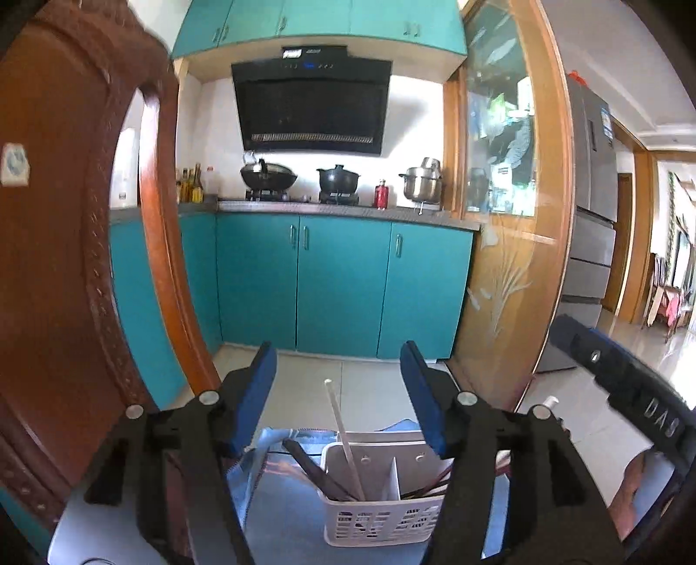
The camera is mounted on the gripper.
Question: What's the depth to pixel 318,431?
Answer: 38.5 cm

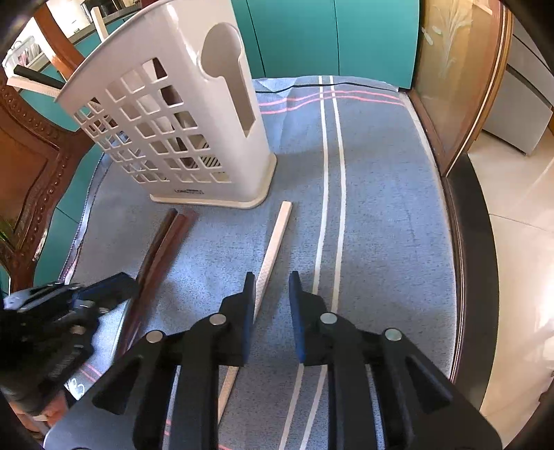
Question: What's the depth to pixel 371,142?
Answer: 17.3 cm

